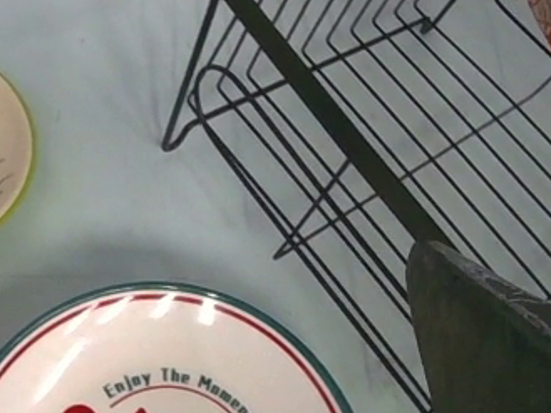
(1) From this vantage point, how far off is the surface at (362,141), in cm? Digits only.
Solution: 30.0
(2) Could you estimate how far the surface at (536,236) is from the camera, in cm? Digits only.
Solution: 50.8
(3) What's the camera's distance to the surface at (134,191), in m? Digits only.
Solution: 0.428
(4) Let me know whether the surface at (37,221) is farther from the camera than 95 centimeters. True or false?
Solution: False
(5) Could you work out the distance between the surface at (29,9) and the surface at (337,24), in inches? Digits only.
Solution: 8.9
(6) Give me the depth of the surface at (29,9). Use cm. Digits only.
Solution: 46.9
